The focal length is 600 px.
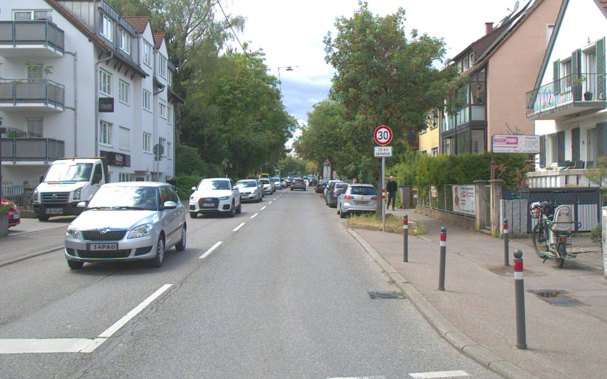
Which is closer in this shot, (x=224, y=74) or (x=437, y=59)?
(x=437, y=59)

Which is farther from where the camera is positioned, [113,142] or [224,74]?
[224,74]

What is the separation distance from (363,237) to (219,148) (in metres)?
52.1

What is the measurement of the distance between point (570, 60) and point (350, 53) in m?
9.22

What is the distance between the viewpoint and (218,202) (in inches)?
971

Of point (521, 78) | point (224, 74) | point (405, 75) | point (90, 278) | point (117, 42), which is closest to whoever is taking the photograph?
point (90, 278)

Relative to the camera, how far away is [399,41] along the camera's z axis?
64.5 ft

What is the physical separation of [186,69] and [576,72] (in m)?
36.8

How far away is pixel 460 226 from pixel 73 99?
2064cm

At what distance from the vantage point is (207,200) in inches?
976

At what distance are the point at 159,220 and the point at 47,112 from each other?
73.2ft

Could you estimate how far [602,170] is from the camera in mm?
16620

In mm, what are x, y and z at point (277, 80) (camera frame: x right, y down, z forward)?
(-2666, -10752, 61495)

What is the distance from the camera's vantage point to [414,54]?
69.0 ft

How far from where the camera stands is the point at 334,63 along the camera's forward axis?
2141 cm

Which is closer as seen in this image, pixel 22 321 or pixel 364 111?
pixel 22 321

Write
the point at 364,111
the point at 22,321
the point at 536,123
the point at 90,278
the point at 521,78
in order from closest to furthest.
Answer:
1. the point at 22,321
2. the point at 90,278
3. the point at 364,111
4. the point at 536,123
5. the point at 521,78

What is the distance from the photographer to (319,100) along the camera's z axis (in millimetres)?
51770

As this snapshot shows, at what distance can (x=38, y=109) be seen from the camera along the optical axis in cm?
2913

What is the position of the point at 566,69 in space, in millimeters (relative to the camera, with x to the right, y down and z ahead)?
(10549, -4607, 23867)

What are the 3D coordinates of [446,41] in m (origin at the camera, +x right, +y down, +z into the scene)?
(5.08, -5.02, 21.15)

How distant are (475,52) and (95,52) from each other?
2210cm

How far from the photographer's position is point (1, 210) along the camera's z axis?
51.9 feet
